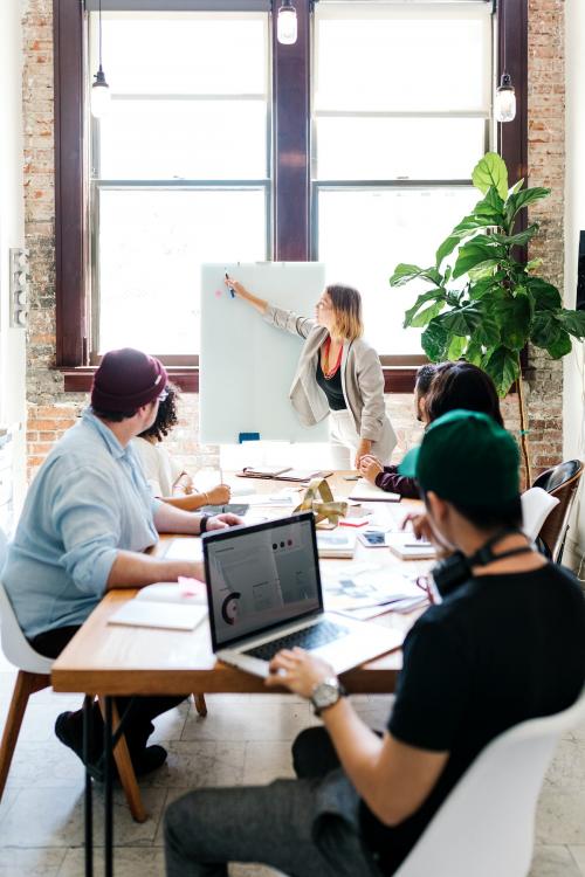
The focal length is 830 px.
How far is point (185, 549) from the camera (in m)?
2.422
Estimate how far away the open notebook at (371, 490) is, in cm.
330.5
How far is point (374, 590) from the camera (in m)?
2.027
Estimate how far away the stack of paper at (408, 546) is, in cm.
239.6
